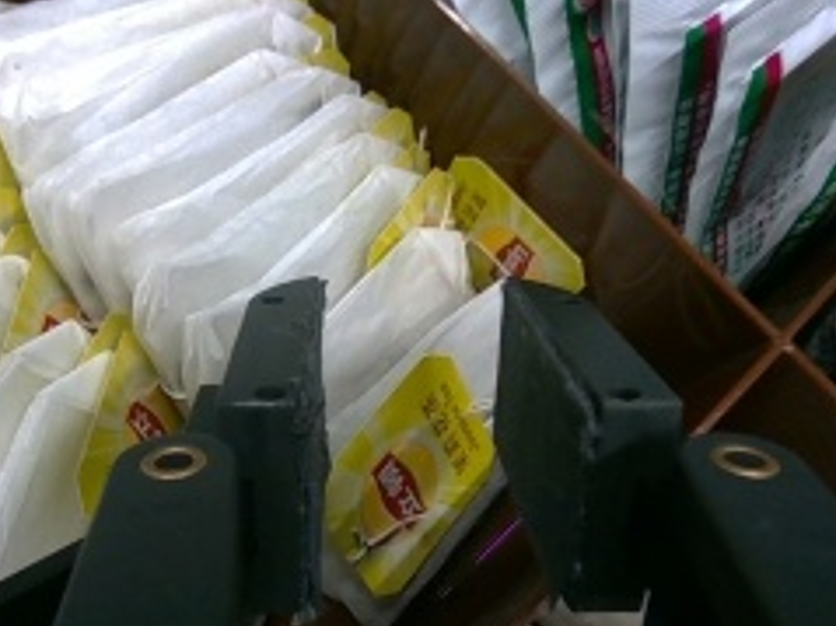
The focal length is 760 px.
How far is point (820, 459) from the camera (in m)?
0.107
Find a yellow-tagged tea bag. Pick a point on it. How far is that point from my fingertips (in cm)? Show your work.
Where the fingertips would meet: at (428, 377), depth ≈ 11.2 cm
Yellow-tagged tea bag: at (414, 463), depth ≈ 11.2 cm
Ahead = object depth - fingertip depth = 11.2 - 11.2 = 0.0 cm
Right of the fingertips ≈ -0.2 cm
Down from the fingertips ≈ 1.3 cm
Straight-line distance = √(ahead² + right² + down²) = √(0.0² + (-0.2)² + 1.3²) = 1.3 cm
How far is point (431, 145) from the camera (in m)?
0.138
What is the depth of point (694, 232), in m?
0.131
